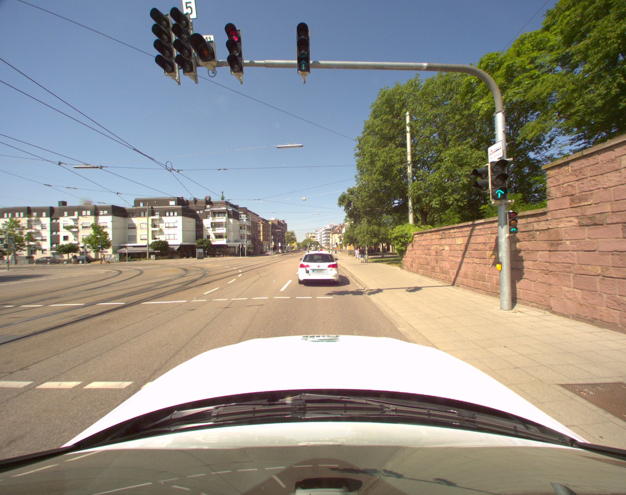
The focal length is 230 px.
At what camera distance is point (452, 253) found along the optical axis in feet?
27.1

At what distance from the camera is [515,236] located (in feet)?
18.1

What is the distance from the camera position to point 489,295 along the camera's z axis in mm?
5468

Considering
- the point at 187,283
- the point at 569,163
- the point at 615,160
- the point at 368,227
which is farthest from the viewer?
the point at 368,227

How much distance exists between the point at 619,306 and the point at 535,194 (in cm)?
241

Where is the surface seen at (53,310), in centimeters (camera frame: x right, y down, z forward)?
(-758, 182, 671)

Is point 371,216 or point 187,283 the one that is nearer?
point 187,283

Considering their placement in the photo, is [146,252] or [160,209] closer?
[146,252]

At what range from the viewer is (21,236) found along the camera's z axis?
45227mm

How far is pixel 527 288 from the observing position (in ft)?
17.2

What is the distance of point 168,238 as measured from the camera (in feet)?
184

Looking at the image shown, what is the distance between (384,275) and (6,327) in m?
11.8

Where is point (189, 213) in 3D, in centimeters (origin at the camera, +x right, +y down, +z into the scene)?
(-3246, -821, 5949)

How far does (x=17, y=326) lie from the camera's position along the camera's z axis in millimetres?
5196

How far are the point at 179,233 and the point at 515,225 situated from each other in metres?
62.9

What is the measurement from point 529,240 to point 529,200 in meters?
0.86

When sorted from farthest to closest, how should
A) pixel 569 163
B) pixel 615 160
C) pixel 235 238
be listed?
pixel 235 238, pixel 569 163, pixel 615 160

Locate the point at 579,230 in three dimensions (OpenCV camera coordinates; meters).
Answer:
(4.62, -0.27, 4.13)

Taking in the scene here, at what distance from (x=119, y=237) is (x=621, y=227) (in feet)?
237

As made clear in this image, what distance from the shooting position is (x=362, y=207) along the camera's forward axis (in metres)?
19.0

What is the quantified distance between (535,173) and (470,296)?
325 centimetres

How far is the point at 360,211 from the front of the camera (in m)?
18.9

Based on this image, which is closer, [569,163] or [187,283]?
[569,163]
